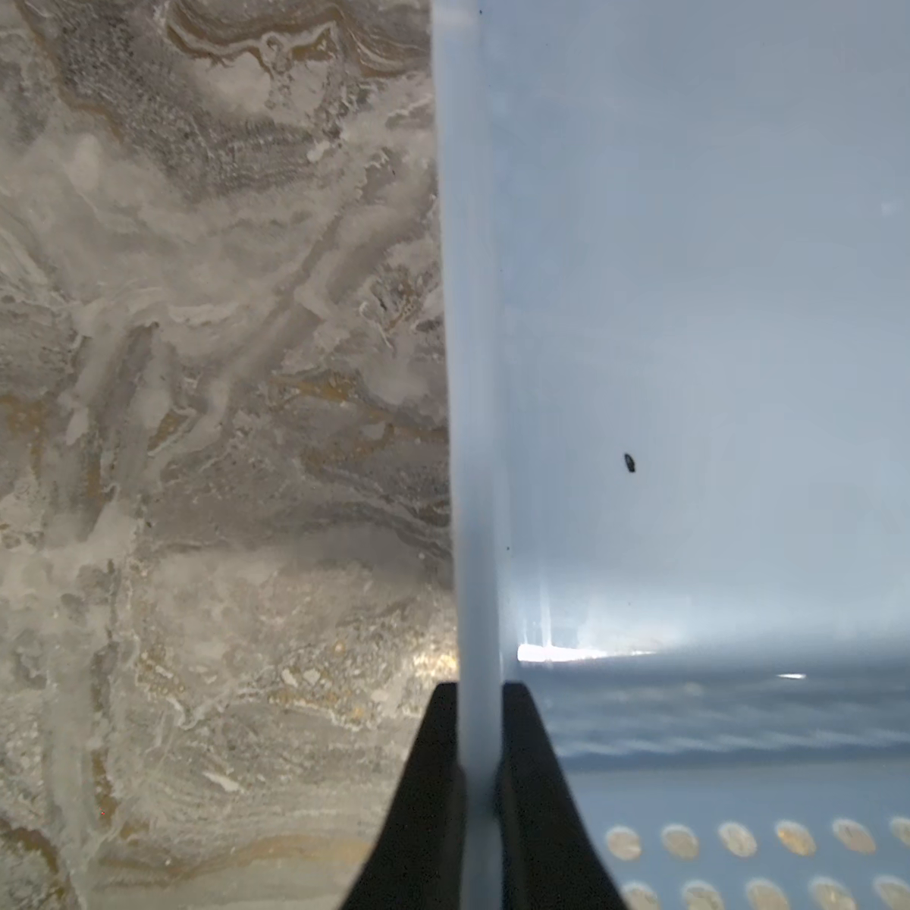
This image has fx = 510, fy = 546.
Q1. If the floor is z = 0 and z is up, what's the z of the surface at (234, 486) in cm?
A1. 0.0

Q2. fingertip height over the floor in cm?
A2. 5.9

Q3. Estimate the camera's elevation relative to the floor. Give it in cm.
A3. 15.2

